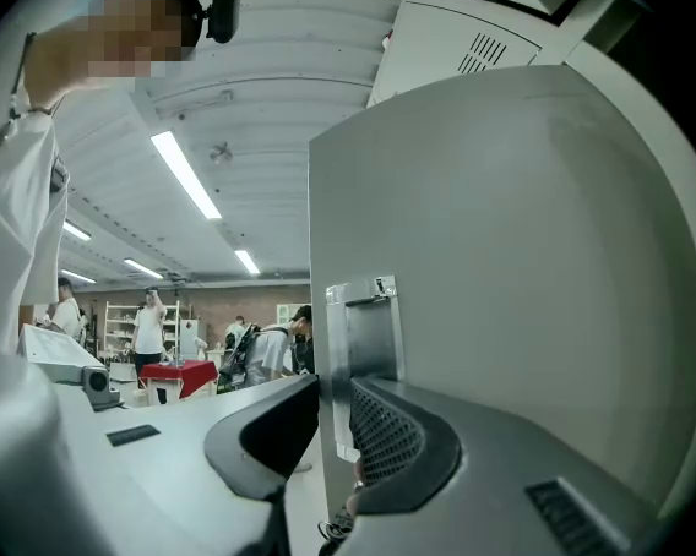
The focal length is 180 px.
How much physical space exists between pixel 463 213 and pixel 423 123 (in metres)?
0.08

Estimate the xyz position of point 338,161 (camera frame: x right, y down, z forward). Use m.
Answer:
(-0.006, -0.092, 0.133)

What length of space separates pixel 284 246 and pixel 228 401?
3788 millimetres

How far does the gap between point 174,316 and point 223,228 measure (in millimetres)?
3401

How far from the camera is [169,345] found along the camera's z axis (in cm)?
331.5

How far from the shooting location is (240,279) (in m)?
4.43

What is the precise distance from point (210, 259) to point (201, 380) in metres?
2.77

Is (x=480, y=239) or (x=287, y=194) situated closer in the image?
(x=480, y=239)

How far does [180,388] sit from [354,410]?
94.98 inches

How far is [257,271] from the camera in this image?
3933 mm

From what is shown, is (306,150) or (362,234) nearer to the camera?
(362,234)

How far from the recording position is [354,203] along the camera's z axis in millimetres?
121

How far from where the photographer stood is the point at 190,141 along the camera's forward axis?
45.88 inches

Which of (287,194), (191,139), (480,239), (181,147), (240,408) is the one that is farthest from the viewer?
(287,194)

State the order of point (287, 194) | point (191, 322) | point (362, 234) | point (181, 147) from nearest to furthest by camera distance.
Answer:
1. point (362, 234)
2. point (181, 147)
3. point (287, 194)
4. point (191, 322)

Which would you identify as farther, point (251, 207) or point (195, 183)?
point (251, 207)

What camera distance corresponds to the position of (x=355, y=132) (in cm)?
13.1

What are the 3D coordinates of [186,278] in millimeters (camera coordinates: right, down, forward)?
(-4420, -23, 4054)

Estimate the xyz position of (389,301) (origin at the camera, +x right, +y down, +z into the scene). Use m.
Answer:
(0.023, 0.013, 0.101)

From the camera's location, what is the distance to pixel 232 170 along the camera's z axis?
5.457 feet

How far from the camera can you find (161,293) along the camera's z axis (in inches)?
161.31

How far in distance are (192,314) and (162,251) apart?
7.165 feet

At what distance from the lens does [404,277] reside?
0.329 feet
